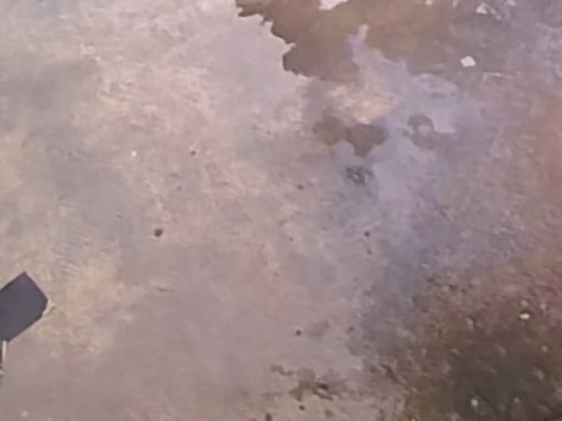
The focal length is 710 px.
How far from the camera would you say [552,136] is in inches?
43.81

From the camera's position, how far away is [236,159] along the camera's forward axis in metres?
1.080

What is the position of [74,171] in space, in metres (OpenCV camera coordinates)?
(-0.314, -0.059, 1.065)

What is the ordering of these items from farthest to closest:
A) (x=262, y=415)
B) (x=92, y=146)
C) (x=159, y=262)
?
(x=92, y=146) > (x=159, y=262) > (x=262, y=415)

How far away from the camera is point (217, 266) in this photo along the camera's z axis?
3.239 ft

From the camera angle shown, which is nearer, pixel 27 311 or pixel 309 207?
pixel 27 311

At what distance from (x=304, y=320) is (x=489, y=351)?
238 millimetres

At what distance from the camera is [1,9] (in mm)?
1262

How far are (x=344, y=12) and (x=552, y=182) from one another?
45.3 centimetres

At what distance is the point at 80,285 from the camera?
0.963m

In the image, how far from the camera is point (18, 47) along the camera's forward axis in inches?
47.30

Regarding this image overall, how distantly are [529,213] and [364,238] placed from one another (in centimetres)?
23.5

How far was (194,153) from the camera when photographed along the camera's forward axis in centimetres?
108.9

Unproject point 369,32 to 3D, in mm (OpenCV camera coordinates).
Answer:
(145, -298, 1233)

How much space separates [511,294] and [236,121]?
0.470 meters

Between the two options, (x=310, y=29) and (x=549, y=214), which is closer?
(x=549, y=214)

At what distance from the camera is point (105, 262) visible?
97.8 cm

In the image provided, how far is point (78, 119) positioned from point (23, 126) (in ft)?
0.298

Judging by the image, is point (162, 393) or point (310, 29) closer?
point (162, 393)

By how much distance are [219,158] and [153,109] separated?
0.148 meters

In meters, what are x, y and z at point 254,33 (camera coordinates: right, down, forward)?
(-0.047, -0.297, 1.220)

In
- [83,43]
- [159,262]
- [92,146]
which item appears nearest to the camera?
[159,262]

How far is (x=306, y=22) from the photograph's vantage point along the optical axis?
4.059 ft
